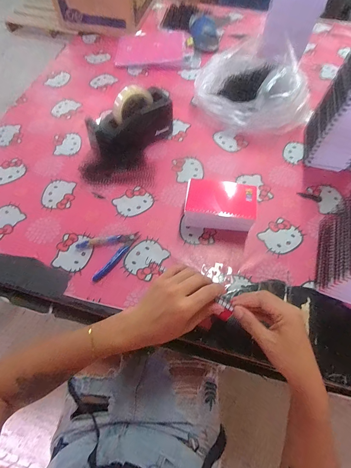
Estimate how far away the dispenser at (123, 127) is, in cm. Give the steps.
Edge pixels: (92, 150), (168, 95)
Physical size: about 22.1 cm
Size in the image = sqrt((168 - 92)^2 + (150 - 95)^2) = 94 px
Focal length: about 250 px
Depth = focal length * physical size / size in the image = 250 * 22.1 / 94 = 58.8 cm
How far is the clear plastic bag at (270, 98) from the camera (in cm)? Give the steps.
Edge pixels: (194, 85), (308, 85)
Physical size: about 29.3 cm
Size in the image = 308 - 194 = 114 px
Depth = focal length * physical size / size in the image = 250 * 29.3 / 114 = 64.3 cm
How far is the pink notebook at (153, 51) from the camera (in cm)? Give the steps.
Edge pixels: (116, 49), (192, 50)
Physical size: about 24.8 cm
Size in the image = sqrt((192 - 116)^2 + (50 - 49)^2) = 76 px
Depth = focal length * physical size / size in the image = 250 * 24.8 / 76 = 81.6 cm
